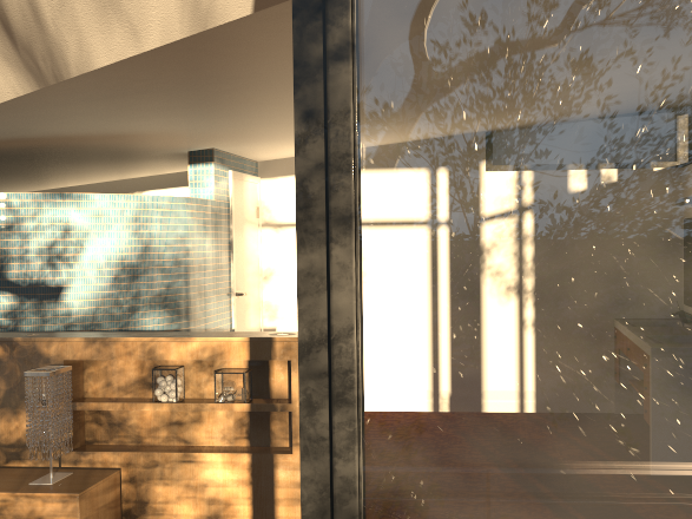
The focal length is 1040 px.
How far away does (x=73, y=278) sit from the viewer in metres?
6.24

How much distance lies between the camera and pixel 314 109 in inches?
79.3

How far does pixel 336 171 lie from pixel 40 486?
3268 mm

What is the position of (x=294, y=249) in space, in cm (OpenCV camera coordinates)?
(-43, -8, 876)

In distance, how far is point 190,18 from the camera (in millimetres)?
3795

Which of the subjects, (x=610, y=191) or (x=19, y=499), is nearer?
(x=610, y=191)

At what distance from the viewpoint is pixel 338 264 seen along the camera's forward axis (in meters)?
1.95

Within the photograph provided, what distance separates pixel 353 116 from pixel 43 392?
3334 millimetres

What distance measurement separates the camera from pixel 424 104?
1.93 m

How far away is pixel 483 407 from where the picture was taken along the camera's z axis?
1.92 metres

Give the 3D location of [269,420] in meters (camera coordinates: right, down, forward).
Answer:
(-0.38, 0.80, 5.19)

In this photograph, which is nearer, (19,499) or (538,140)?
(538,140)

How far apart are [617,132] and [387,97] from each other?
0.42 meters

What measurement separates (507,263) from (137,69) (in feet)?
9.63

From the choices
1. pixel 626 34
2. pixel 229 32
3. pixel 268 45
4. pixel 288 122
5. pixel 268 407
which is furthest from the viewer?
pixel 288 122

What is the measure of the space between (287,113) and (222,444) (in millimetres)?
2085

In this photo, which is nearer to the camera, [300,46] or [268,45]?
[300,46]

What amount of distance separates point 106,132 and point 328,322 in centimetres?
448

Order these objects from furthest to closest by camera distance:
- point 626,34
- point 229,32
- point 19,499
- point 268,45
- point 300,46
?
point 19,499 → point 268,45 → point 229,32 → point 300,46 → point 626,34

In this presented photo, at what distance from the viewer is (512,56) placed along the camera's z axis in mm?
1902

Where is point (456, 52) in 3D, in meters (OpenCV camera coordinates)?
(0.20, -0.38, 1.92)

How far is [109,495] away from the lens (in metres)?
4.86

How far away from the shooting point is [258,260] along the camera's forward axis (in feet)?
28.7
